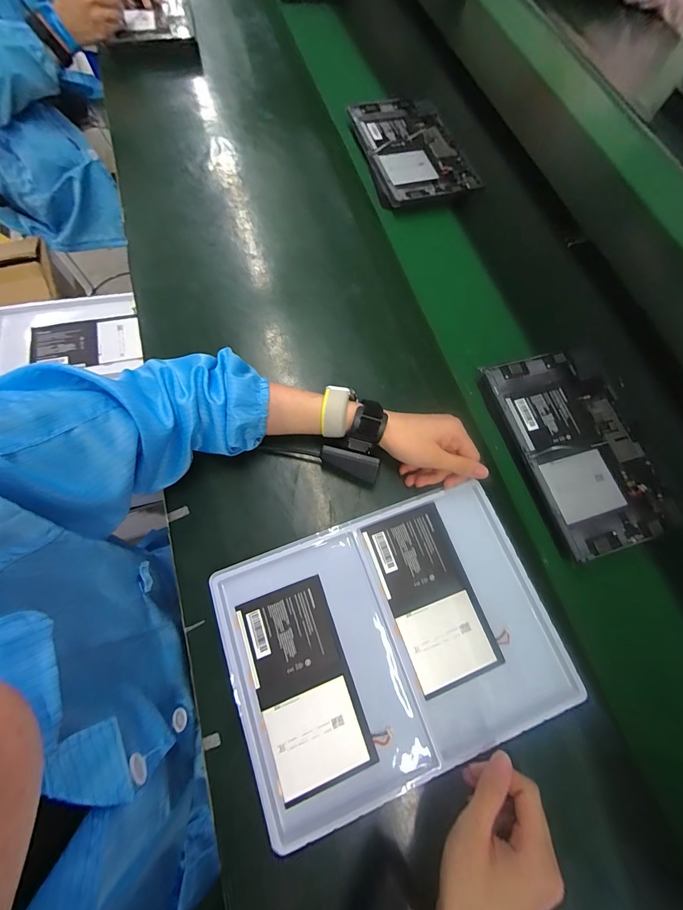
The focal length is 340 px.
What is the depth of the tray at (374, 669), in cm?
35.2
